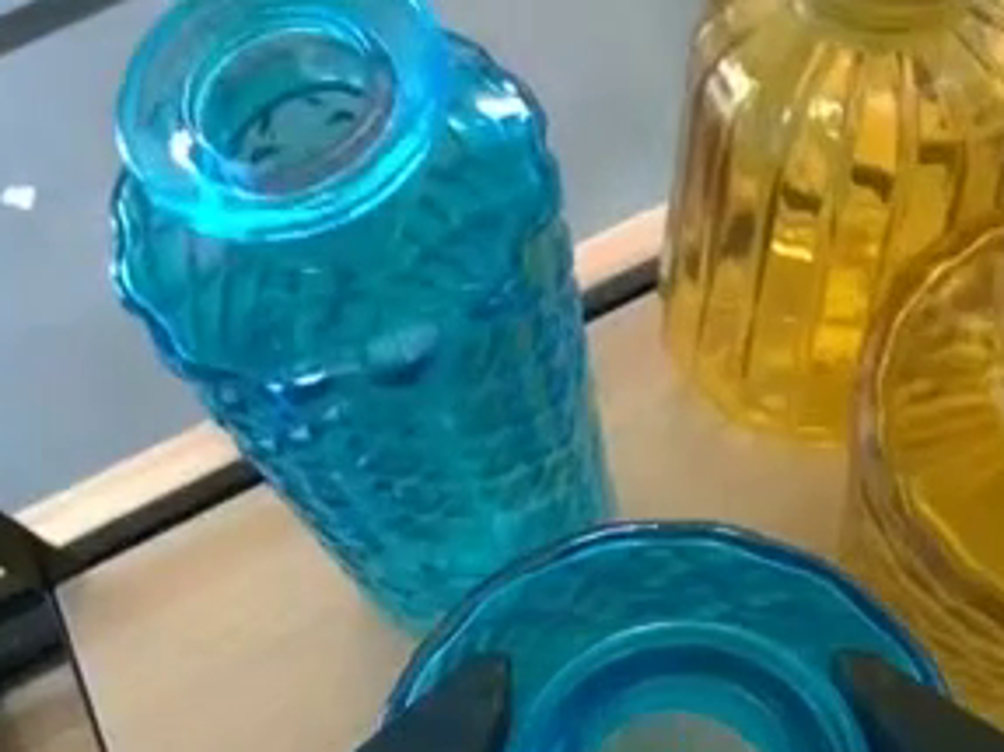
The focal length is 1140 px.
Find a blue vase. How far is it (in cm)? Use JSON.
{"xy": [344, 257], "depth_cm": 11.7}
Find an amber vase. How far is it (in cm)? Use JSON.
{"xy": [872, 33], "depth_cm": 15.4}
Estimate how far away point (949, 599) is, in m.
0.155
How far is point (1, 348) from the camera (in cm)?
138.5
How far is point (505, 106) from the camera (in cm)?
12.5
